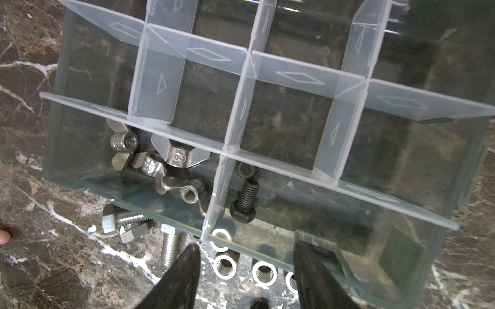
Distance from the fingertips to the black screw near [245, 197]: 0.062 m.
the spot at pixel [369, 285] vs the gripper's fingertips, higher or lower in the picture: Lower.
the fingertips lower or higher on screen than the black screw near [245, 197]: Lower.
